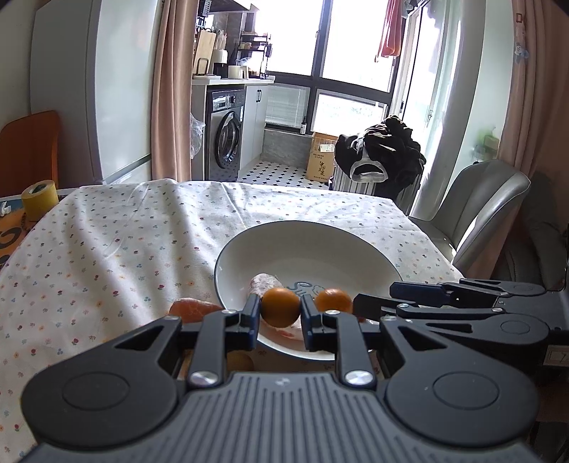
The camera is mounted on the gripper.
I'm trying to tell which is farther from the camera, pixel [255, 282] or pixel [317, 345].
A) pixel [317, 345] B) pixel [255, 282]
B
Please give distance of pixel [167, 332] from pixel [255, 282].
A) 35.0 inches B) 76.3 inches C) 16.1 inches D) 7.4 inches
D
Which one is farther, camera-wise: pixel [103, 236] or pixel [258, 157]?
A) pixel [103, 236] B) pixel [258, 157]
B
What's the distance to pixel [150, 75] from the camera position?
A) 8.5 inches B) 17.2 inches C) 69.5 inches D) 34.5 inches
D
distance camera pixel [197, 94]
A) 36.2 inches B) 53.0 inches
B
